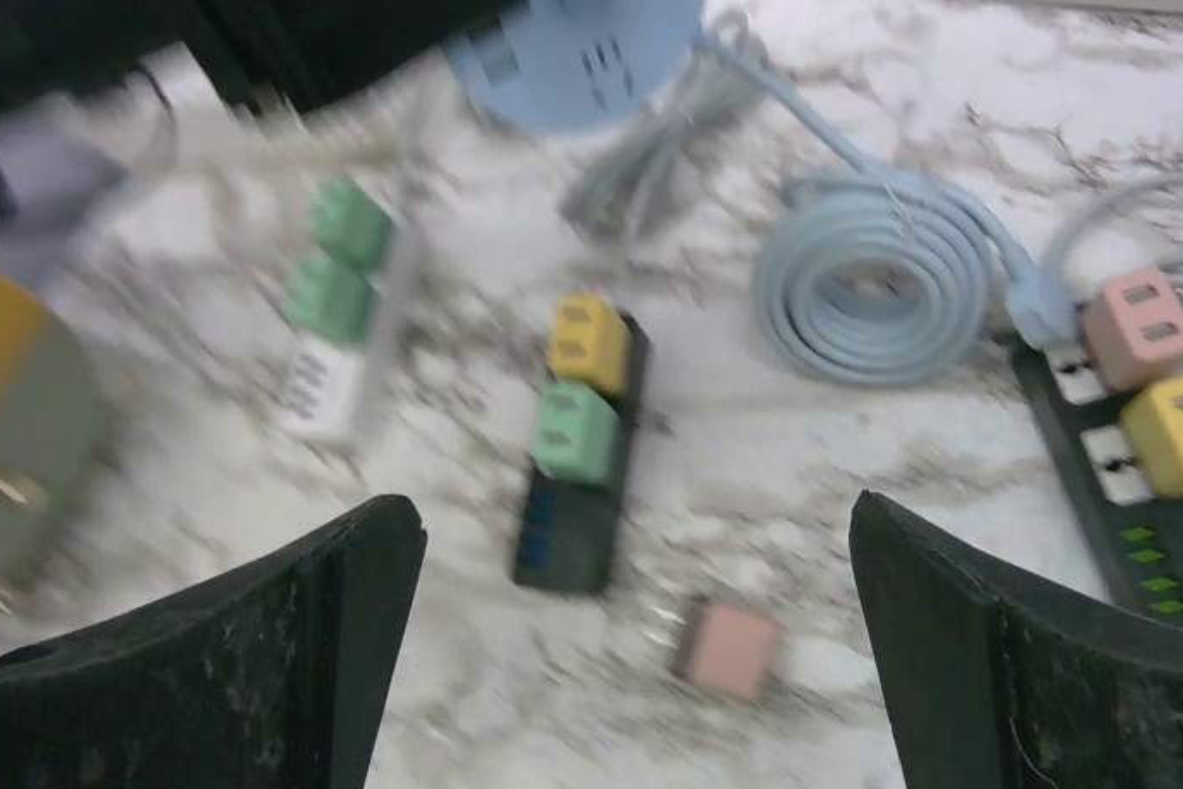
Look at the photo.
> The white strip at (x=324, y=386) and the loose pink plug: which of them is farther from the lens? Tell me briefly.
The white strip, it's more distant.
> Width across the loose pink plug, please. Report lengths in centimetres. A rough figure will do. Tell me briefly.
My estimate is 5 centimeters.
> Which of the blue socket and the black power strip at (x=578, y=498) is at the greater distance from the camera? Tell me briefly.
Farther: the black power strip
